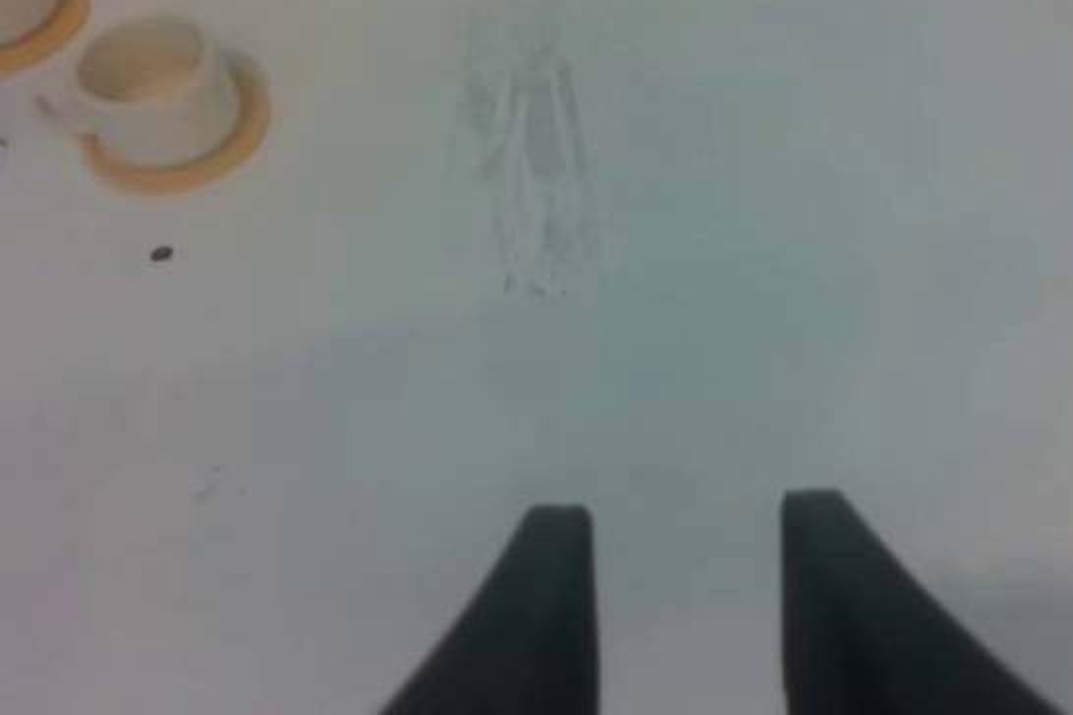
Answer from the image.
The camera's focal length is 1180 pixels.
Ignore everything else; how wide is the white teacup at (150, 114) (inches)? 2.4 in
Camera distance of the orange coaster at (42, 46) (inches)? 20.5 in
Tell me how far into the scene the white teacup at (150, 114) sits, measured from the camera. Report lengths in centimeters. 44.2 cm
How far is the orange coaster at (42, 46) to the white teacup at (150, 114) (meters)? 0.119 m
